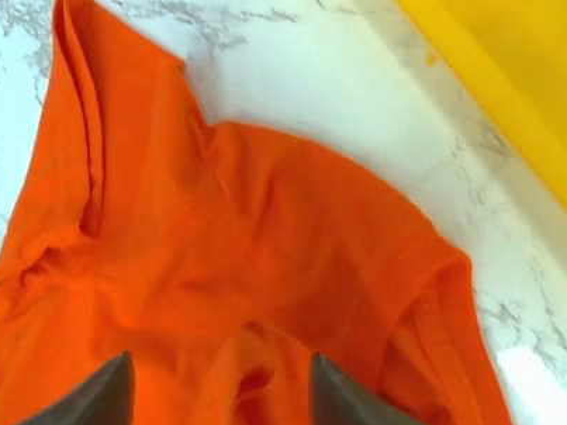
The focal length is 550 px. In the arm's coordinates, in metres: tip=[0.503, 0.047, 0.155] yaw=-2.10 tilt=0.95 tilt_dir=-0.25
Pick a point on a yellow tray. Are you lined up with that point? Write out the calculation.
Yellow tray: at (562, 42)
Going straight down, the gripper lands at: (316, 344)
Gap right in the picture ≈ 0.109 m
Gap up in the picture ≈ 0.132 m
Picture right, in the arm's axes = (cos(yaw), sin(yaw)) = (cos(-2.10), sin(-2.10)) = (-0.505, -0.863)
Picture up, in the arm's axes = (-sin(yaw), cos(yaw)) = (0.863, -0.505)
Move = gap right × picture right + gap up × picture up = 0.109 × (-0.505, -0.863) + 0.132 × (0.863, -0.505) = (0.059, -0.161) m
New position = tip + move = (0.503, 0.047) + (0.059, -0.161) = (0.562, -0.114) m
Distance to move = √(0.059² + (-0.161)²) = 0.171 m
Lined up (within 0.02 m)? 0.171 ≥ 0.02, so no
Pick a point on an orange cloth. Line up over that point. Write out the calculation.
Orange cloth: at (224, 251)
Going straight down, the gripper lands at: (316, 344)
Gap right in the picture ≈ -0.045 m
Gap up in the picture ≈ 0.047 m
Picture right, in the arm's axes = (cos(yaw), sin(yaw)) = (cos(-2.10), sin(-2.10)) = (-0.505, -0.863)
Picture up, in the arm's axes = (-sin(yaw), cos(yaw)) = (0.863, -0.505)
Move = gap right × picture right + gap up × picture up = -0.045 × (-0.505, -0.863) + 0.047 × (0.863, -0.505) = (0.063, 0.015) m
New position = tip + move = (0.503, 0.047) + (0.063, 0.015) = (0.566, 0.062) m
Distance to move = √(0.063² + 0.015²) = 0.065 m
Lined up to begin with (within 0.02 m)? 0.065 ≥ 0.02, so no
